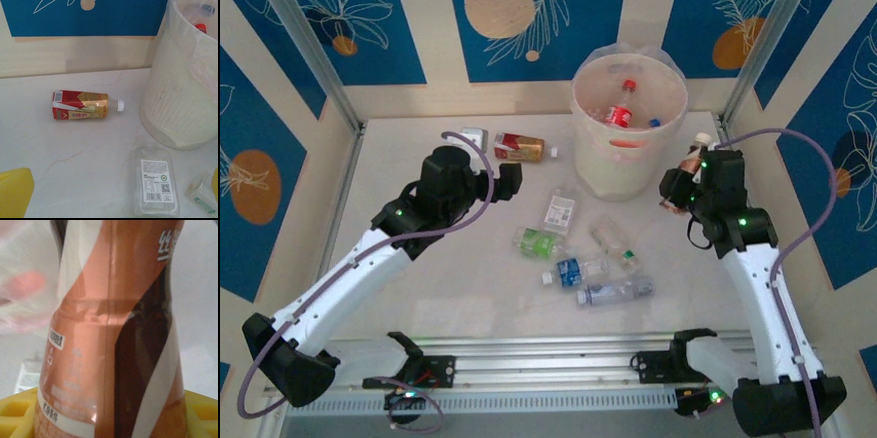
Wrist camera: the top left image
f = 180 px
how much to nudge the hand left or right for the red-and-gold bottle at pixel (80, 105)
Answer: Left 9.9 centimeters.
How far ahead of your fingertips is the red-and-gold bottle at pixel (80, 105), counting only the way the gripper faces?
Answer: Around 32.9 centimeters.
